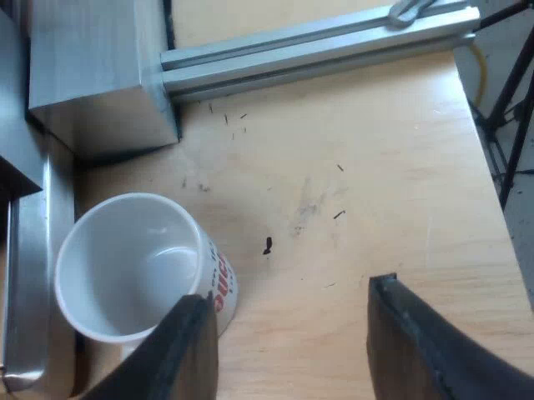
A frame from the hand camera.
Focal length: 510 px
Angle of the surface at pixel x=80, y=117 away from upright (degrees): 1 deg
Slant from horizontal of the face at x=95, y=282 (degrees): 86 deg
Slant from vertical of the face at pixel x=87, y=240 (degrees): 5 deg
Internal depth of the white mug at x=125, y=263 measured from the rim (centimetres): 9.4 cm
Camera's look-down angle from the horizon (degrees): 67 deg
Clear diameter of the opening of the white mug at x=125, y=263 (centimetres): 7.3 cm
